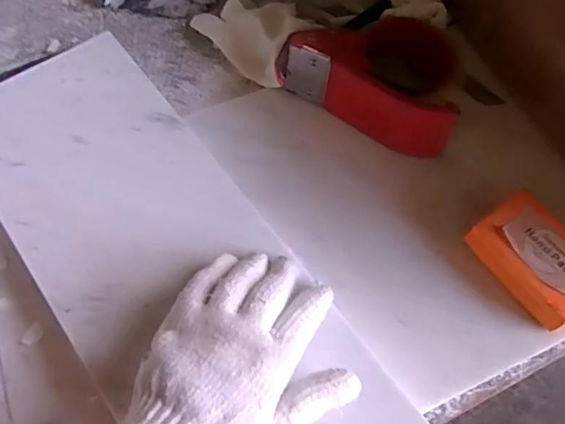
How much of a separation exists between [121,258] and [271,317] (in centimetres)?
13.1

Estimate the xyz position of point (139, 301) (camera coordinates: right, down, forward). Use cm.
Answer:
(-9.7, 6.2, 34.6)

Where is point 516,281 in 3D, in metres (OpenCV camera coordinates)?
(0.172, 0.051, 0.349)

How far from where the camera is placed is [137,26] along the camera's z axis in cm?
51.9

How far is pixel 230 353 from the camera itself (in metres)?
0.27

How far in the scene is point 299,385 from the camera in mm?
280

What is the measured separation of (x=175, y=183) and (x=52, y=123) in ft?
0.38

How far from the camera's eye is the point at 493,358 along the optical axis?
349 mm

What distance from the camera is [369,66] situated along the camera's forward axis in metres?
0.41

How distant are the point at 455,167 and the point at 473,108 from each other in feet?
0.21

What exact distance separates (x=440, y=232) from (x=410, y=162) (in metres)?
0.07

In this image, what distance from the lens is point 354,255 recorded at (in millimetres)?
386

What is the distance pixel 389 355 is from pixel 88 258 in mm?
226

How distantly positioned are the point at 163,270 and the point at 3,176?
0.484 feet

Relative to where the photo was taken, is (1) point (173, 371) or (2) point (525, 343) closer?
(1) point (173, 371)

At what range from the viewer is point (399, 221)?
1.311 feet

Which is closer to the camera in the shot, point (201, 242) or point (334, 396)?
point (334, 396)

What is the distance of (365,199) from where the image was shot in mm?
411

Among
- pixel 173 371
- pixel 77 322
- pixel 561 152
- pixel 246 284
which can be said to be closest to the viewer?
pixel 173 371

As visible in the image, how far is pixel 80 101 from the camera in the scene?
420mm

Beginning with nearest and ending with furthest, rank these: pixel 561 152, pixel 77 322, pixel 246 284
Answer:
pixel 246 284
pixel 77 322
pixel 561 152

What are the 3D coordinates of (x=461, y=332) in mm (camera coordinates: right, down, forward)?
(132, 89, 353)

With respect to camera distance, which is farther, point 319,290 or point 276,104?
point 276,104
